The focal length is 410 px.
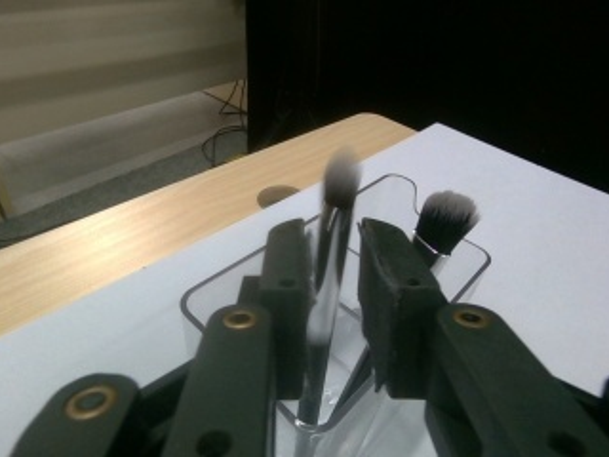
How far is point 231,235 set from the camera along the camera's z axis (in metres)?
0.31

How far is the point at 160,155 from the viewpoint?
1.66 meters

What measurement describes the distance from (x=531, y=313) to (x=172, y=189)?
0.31 m

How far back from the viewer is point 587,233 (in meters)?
0.36

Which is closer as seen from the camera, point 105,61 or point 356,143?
point 356,143

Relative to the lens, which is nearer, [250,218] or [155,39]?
[250,218]

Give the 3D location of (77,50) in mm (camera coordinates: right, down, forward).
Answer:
(-653, -511, 1159)

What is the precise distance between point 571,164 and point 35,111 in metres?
1.35

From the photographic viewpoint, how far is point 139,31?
1270 millimetres

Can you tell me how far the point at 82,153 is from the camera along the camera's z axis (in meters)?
1.53

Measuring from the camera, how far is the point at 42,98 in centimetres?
115.2

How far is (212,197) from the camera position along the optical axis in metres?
0.38

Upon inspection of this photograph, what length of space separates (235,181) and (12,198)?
4.135 feet

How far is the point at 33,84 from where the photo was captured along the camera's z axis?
1.12 metres

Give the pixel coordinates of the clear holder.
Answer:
[451, 277]

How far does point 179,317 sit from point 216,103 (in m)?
1.96

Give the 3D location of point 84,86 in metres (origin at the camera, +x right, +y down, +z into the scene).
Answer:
(-0.666, -0.430, 1.226)

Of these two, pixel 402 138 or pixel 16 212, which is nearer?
pixel 402 138
